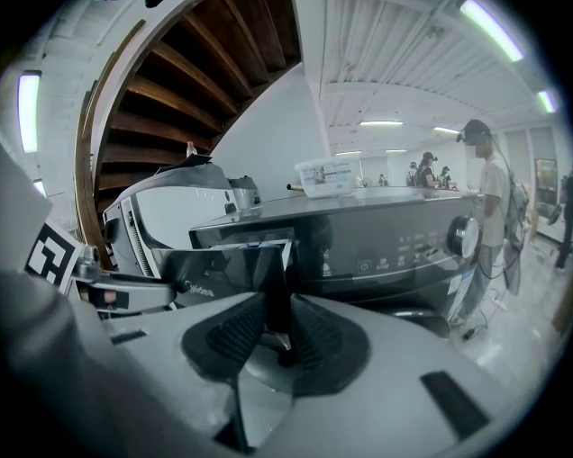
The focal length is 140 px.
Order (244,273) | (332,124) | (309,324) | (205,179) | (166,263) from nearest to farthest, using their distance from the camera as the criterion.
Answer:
(309,324) → (244,273) → (166,263) → (205,179) → (332,124)

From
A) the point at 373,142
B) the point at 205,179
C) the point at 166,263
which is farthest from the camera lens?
the point at 373,142

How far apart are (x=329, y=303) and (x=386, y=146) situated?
17.876 ft

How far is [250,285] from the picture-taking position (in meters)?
0.114

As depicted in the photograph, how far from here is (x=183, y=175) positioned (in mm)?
395

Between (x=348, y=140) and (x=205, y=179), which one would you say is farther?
(x=348, y=140)

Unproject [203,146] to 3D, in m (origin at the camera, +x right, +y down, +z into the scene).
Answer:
(-0.942, -0.955, 1.258)

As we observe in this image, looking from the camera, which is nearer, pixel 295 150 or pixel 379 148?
pixel 295 150

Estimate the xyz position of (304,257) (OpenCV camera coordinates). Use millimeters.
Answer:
(23, 38, 177)

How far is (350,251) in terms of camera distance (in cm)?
16.2

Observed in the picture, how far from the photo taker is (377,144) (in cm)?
357.4

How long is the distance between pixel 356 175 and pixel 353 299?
0.897 ft

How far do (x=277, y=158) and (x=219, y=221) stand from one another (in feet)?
4.784

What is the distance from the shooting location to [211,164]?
53.8cm

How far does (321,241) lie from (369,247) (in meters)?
0.062

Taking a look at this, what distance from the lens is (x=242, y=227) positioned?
0.626 ft

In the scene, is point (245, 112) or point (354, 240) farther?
point (245, 112)

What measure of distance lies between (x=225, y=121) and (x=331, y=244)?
1.858m

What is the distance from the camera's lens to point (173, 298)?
0.136m

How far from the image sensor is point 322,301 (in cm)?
9.2

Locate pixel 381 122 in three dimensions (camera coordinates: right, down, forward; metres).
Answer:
(2.313, -2.528, 2.424)

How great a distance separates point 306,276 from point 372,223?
109 mm

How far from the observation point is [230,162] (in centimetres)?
143.8
